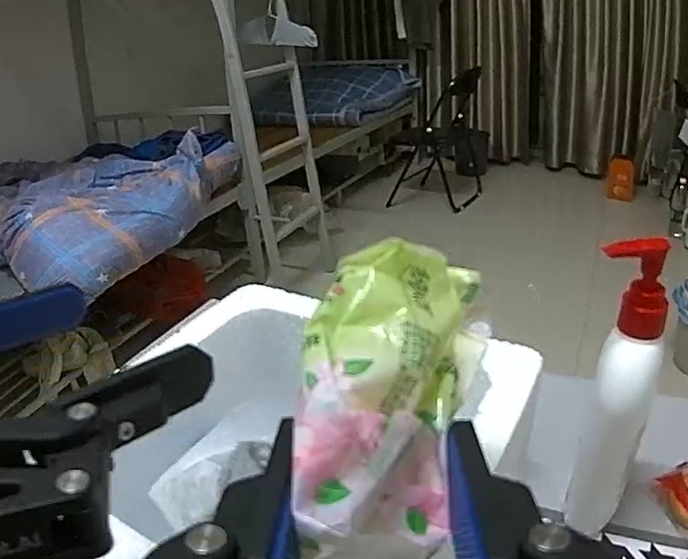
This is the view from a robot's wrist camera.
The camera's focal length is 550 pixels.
Need depth of pixel column 29, row 119 from the camera. Answer in millimeters. No need to be exact. Number only.
2144
Quick one: depth of pixel column 394, row 139? Answer in millimeters. No need to be exact. Number only.
3343
Is it more than 400 millimetres from the camera to pixel column 128, row 496? True or false?
False.
i need the depth for pixel column 515, row 112
Answer in millimeters. No need to be exact. Number only.
3531
How far off is pixel column 608, row 508 from whoever took this picture? Answer in millimeters. No need to be exact. Number only.
302
When you look at this photo, can you tell me which of the two, pixel column 619, row 418 or pixel column 317, row 349, is positioned farther away from the camera that took it?
pixel column 619, row 418
